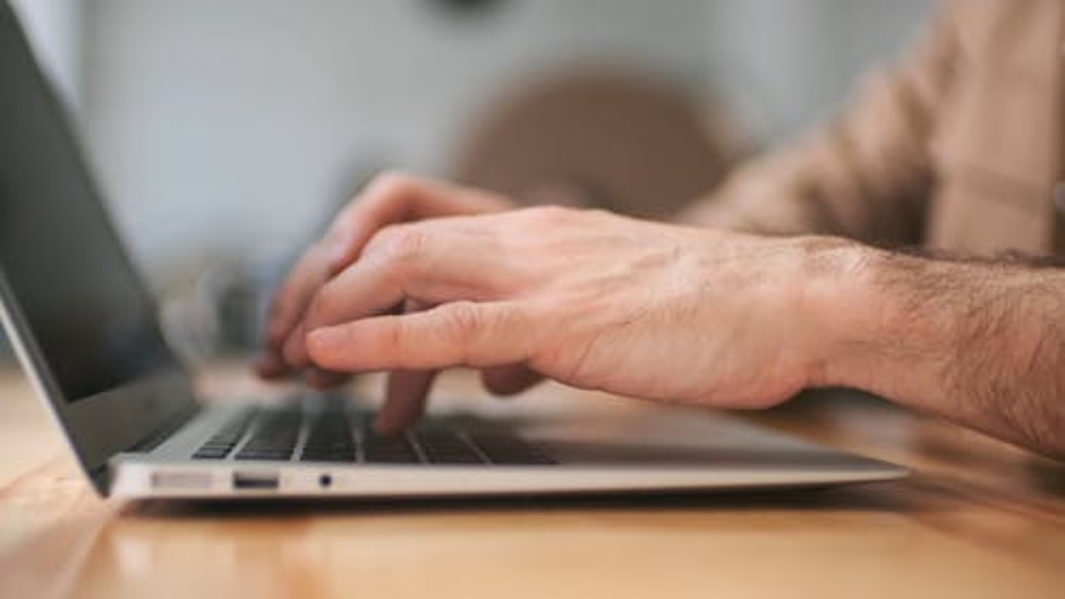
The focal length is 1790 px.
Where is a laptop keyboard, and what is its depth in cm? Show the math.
Position in the image: (358, 442)
Edges: (201, 446), (550, 459)
Apparent span = √((550 - 201)² + (459 - 446)²) = 349 px
Real span ≈ 10.2 cm
Depth = focal length · real span / apparent span = 1790 · 10.2 / 349 = 52.3 cm
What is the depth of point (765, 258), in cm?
52.3
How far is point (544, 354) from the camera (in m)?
0.51
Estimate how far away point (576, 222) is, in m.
0.56
